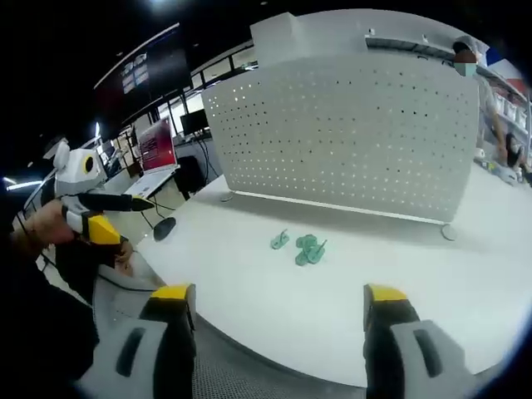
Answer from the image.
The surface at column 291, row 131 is 204 mm above the table.
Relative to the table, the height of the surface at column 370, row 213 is 0 mm.
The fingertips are 169 mm off the table.
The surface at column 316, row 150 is 158 mm above the table.
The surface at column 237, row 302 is 0 mm above the table.
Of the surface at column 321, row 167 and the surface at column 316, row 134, the surface at column 316, row 134 is higher.
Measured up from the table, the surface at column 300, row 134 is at 198 mm.
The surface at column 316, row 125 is 217 mm above the table.
